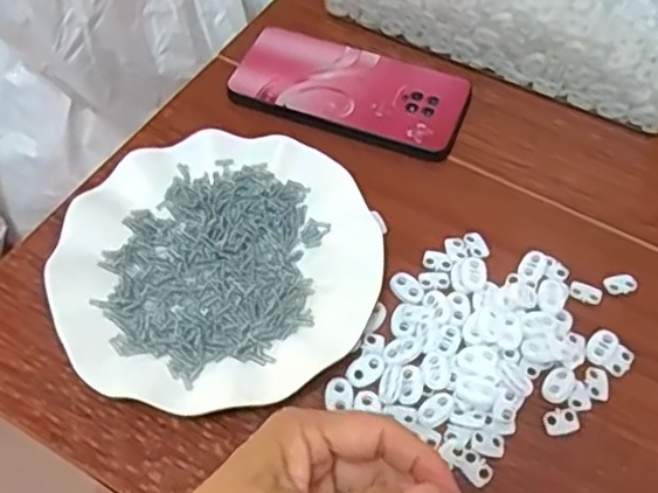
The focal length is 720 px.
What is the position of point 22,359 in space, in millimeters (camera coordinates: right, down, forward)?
(-168, 62, 400)

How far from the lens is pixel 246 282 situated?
424 millimetres

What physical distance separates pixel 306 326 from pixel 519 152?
0.202 metres

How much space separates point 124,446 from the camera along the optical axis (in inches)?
15.21

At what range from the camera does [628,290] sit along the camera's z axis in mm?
428

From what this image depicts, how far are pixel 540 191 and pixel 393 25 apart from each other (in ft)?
0.575

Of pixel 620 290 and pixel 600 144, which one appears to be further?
pixel 600 144

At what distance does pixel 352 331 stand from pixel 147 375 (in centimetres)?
11.1

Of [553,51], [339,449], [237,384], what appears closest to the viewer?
[339,449]

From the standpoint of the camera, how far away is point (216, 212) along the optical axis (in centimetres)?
44.8

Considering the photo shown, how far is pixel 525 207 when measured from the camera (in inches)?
18.40

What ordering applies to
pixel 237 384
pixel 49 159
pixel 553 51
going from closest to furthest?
pixel 237 384
pixel 553 51
pixel 49 159

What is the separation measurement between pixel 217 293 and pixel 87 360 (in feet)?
0.264

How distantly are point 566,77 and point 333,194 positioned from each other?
19.0cm

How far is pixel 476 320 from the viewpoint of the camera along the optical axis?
1.330ft

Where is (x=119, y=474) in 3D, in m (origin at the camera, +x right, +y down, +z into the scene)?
(-0.109, 0.119, 0.380)

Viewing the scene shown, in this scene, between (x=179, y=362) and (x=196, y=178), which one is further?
(x=196, y=178)

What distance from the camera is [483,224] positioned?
1.507 feet

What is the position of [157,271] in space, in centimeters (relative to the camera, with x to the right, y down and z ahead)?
(-10.2, 1.5, 43.0)

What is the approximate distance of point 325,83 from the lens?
51.4 cm

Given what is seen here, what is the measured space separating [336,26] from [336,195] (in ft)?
0.631

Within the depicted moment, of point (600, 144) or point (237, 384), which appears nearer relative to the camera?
point (237, 384)

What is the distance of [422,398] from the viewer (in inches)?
15.22
